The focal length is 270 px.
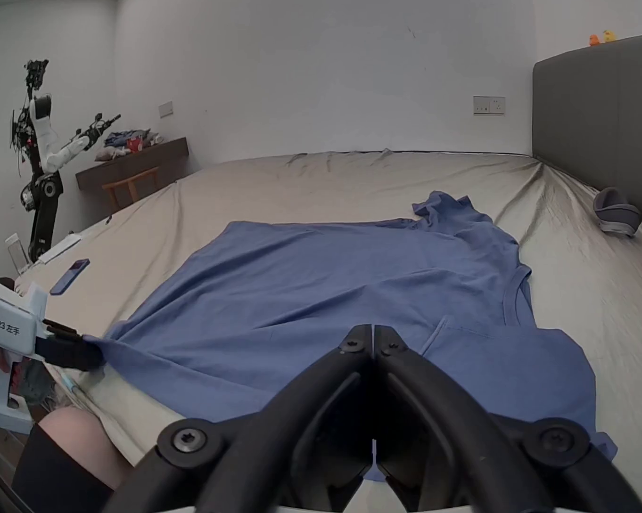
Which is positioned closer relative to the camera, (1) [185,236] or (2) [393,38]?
(1) [185,236]

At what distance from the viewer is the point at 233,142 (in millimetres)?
1622

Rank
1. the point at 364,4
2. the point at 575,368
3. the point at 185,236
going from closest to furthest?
the point at 575,368, the point at 185,236, the point at 364,4

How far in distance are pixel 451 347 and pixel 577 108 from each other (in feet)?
3.24

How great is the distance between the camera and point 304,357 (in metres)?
0.31

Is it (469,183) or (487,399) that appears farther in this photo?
(469,183)

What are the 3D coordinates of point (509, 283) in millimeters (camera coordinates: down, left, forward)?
(51, -277, 332)

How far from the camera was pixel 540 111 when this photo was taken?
81.9 cm

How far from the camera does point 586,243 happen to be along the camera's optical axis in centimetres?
34.9

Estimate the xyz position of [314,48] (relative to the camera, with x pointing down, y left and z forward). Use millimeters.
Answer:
(-1109, 89, 1155)

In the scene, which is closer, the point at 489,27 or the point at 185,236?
the point at 185,236

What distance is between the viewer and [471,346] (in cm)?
27.0

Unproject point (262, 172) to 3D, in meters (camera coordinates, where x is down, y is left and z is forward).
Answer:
(-0.392, 0.291, 1.227)

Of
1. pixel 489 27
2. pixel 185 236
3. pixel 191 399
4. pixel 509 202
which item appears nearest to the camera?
pixel 191 399

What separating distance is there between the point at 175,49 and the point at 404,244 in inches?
83.08

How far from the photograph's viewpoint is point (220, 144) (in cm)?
166.5

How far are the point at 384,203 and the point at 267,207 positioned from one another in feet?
1.13

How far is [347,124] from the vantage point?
1.33 metres

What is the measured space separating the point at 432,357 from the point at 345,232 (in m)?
0.35

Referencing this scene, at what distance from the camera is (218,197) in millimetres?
979

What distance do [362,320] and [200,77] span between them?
1907 mm

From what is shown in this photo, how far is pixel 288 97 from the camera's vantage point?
135.2cm

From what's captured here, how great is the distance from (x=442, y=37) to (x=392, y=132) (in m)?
0.58
